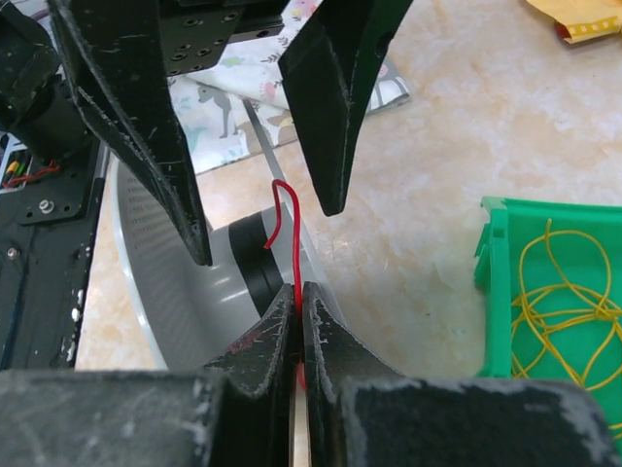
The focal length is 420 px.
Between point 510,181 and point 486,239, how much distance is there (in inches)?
4.49

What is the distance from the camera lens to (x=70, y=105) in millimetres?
427

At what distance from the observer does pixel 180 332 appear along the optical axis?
0.160 metres

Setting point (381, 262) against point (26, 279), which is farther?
point (26, 279)

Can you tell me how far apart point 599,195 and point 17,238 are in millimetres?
531

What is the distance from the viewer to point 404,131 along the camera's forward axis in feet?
1.313

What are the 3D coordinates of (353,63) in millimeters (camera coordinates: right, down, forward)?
(15, -61, 150)

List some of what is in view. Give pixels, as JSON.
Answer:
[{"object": "red wire", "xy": [294, 243]}]

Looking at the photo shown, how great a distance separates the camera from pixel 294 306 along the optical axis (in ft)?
0.404

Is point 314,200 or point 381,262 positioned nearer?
point 381,262

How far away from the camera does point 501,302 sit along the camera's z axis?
238 mm

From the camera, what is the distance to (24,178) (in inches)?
17.35

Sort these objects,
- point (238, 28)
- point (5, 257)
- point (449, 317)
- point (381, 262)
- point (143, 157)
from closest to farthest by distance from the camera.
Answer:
1. point (143, 157)
2. point (238, 28)
3. point (449, 317)
4. point (381, 262)
5. point (5, 257)

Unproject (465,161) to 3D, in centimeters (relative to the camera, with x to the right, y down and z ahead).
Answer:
(13.8, -6.4, 37.5)

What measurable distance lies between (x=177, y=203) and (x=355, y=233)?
0.756 feet

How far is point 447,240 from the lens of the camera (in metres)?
0.344

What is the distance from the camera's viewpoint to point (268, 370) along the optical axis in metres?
0.077

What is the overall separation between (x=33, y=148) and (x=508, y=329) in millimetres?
456
